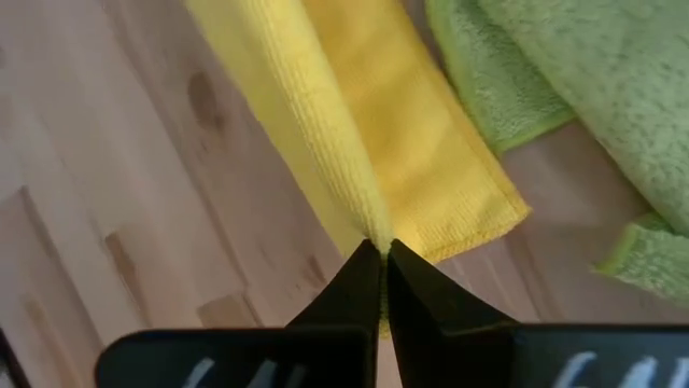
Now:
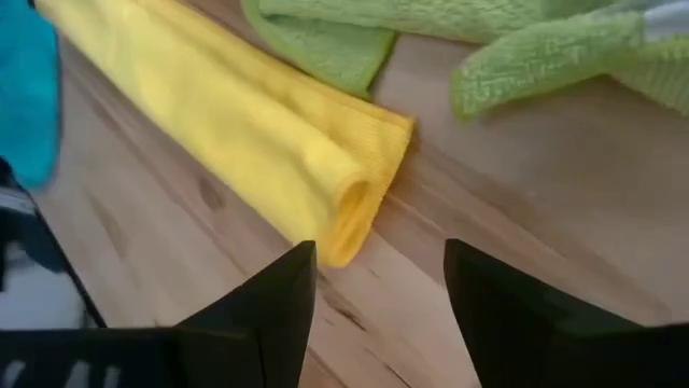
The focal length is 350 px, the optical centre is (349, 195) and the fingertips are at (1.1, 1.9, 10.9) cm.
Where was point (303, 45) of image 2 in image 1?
[468, 46]
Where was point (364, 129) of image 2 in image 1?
[478, 189]
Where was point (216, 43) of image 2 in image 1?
out of view
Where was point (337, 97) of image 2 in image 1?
[472, 139]
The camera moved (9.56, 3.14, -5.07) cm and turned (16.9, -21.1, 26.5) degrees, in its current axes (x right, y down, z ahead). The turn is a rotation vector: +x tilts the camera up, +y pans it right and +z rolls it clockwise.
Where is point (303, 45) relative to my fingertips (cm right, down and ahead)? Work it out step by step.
In image 1: (468, 46)
Lens distortion: small
Without the rotation = (468, 46) rotated by (-16.9, 21.1, -26.5) degrees = (544, 71)
Disparity in x = 544 − 303 = 241 px
Pixels from centre = 544 − 349 = 195 px
Depth = (focal length × move right − pixels from centre × move ahead) / disparity = (350 × 9.56 − 195 × (-5.07)) / 241 = (3346 − (-988.65)) / 241 = 4334.65 / 241 = 18.0 cm
Right of the camera = (x − centre x) × depth / focal length = (303 − 349) × 18.0 / 350 = -2.4 cm
Down from the camera = (y − centre y) × depth / focal length = (45 − 195) × 18.0 / 350 = -7.7 cm
From the fingertips = (right, down, depth) − fingertips = (-2.4, -7.7, 18.0) − (1.1, 1.9, 10.9) = (-3.5, -9.6, 7.1) cm
Between the fingers? no
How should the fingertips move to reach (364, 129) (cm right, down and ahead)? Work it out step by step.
In image 1: (478, 189)
Lens distortion: small
Without the rotation = (478, 189) rotated by (-16.9, 21.1, -26.5) degrees = (660, 195)
Disparity in x = 660 − 364 = 296 px
Pixels from centre = 660 − 349 = 311 px
Depth = (focal length × move right − pixels from centre × move ahead) / disparity = (350 × 9.56 − 311 × (-5.07)) / 296 = (3346 − (-1576.77)) / 296 = 4922.77 / 296 = 16.6 cm
Right of the camera = (x − centre x) × depth / focal length = (364 − 349) × 16.6 / 350 = 0.7 cm
Down from the camera = (y − centre y) × depth / focal length = (129 − 195) × 16.6 / 350 = -3.1 cm
From the fingertips = (right, down, depth) − fingertips = (0.7, -3.1, 16.6) − (1.1, 1.9, 10.9) = (-0.4, -5.0, 5.7) cm
Between the fingers? no
